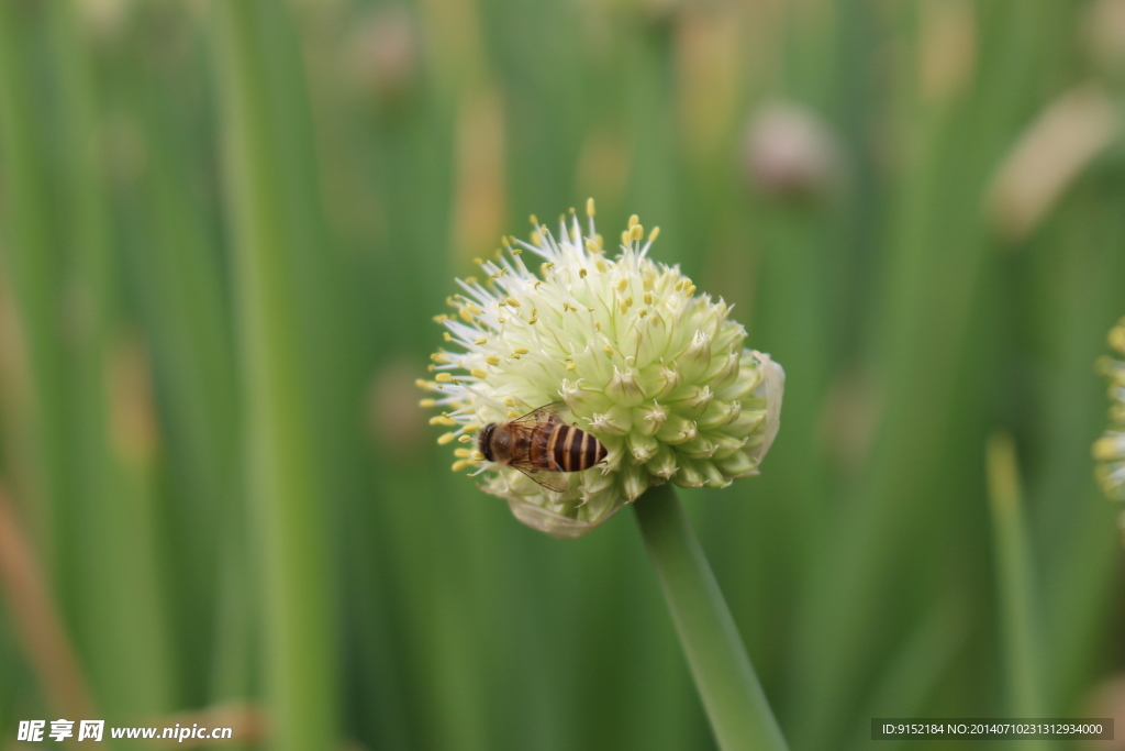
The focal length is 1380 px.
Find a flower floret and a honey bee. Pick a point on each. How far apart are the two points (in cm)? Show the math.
Flower floret: pixel (602, 371), depth ≈ 12.4 cm
Honey bee: pixel (542, 446), depth ≈ 12.6 cm
Difference across the image ≈ 0.9 cm
Depth difference = 12.6 - 12.4 = 0.2 cm
Distance = sqrt(difference across the image^2 + depth difference^2) = sqrt(0.9^2 + 0.2^2) = 0.9 cm
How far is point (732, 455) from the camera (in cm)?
12.6
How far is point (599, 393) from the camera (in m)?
0.124
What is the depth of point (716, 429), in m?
0.126
